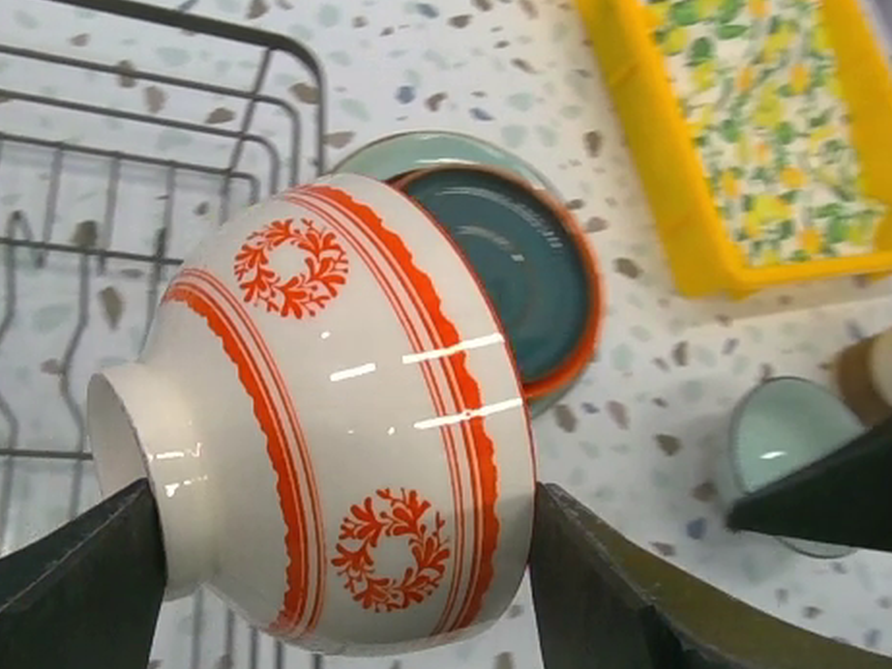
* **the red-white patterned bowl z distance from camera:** 12.5cm.
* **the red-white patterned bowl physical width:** 6.6cm.
